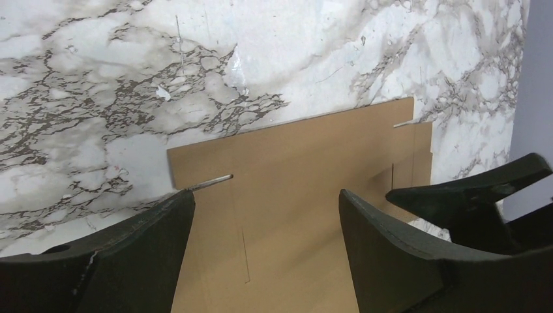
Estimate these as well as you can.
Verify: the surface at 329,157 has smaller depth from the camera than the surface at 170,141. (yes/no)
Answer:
no
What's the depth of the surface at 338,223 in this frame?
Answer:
11.1in
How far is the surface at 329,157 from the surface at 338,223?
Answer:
2.8in
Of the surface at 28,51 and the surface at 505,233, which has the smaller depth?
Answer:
the surface at 28,51
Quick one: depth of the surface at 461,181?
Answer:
9.8in
